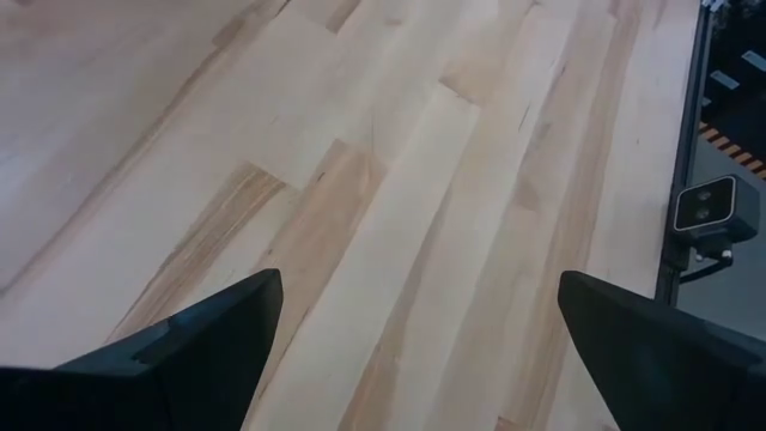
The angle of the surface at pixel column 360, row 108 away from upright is 90°.
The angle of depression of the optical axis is 66°.
